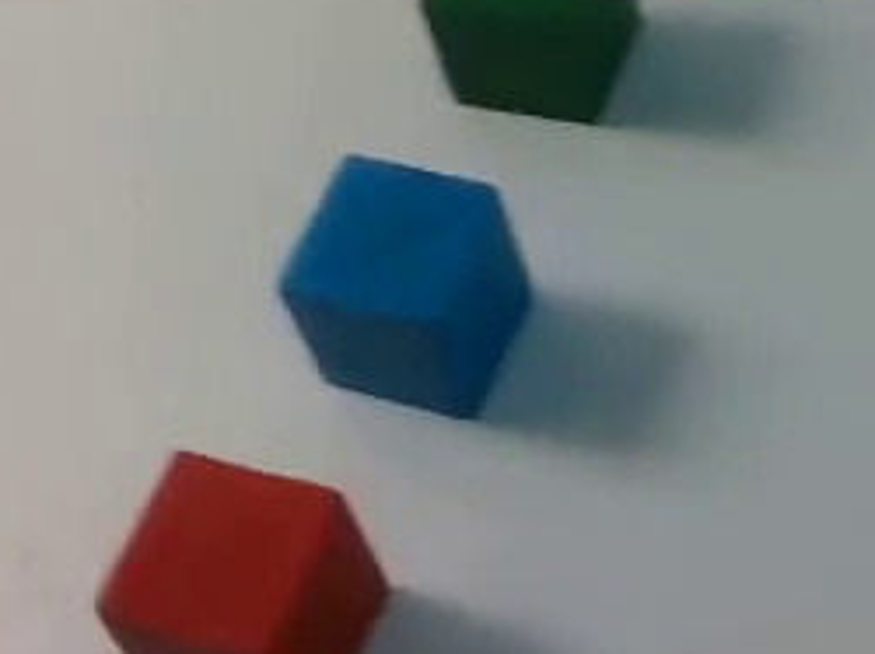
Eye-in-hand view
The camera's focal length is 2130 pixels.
(1) Suppose someone exchanges the positions of the blue cube near (400,281) and the red cube near (246,592); where would the blue cube near (400,281) sit relative to the red cube near (246,592) in the photo, right or left?
Solution: Left
(2) If the camera pans steadily, which direction, left or right, makes the red cube near (246,592) drop out of view soonest?
Solution: Right
